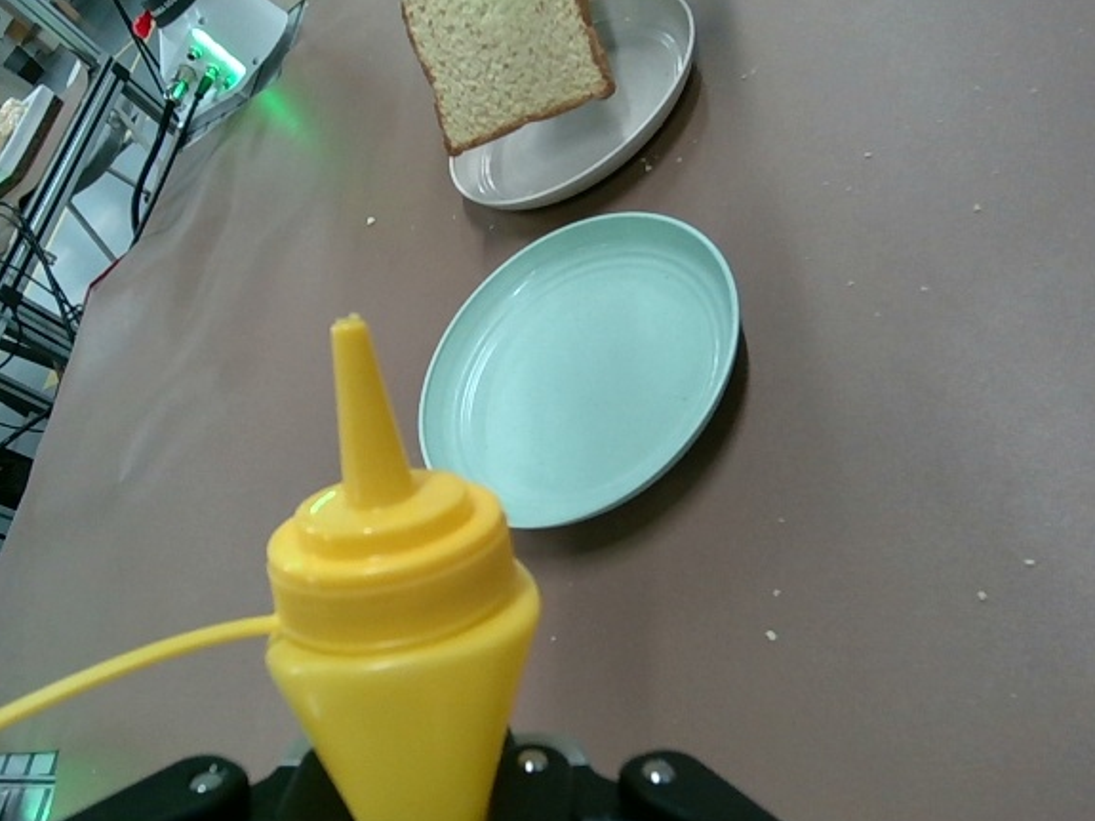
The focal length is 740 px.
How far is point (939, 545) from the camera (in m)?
0.28
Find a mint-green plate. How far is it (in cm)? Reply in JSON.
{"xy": [581, 368], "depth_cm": 42.3}
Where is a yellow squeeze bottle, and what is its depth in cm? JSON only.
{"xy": [406, 600], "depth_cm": 10.4}
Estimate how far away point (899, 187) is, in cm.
36.4
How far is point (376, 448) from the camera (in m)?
0.11
